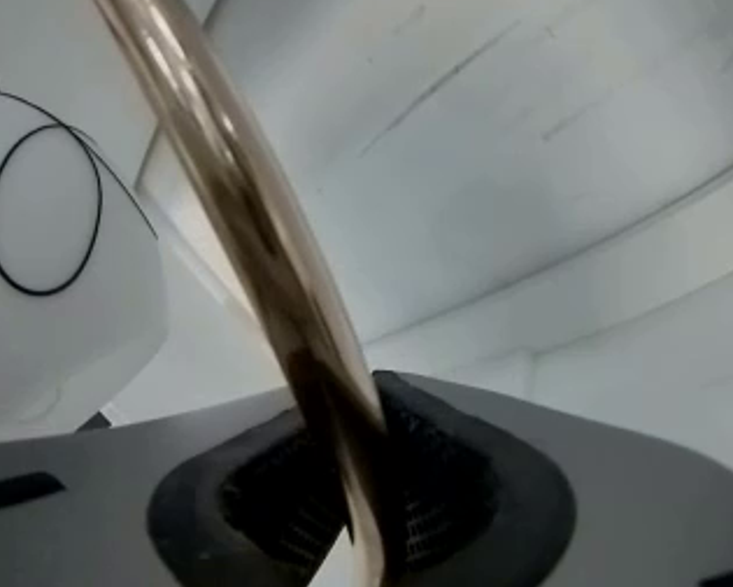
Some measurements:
| estimated depth of the point at (652, 182) | 8.8 inches |
| the point at (466, 243) depth (from camera) | 13.2 inches |
| the point at (573, 22) distance from lens | 7.1 inches |
| farther from camera (the point at (233, 355) vs the point at (329, 217)) | the point at (233, 355) |
| the point at (689, 313) distance from viewpoint | 9.5 inches |
| the point at (673, 373) camera distance | 8.9 inches |
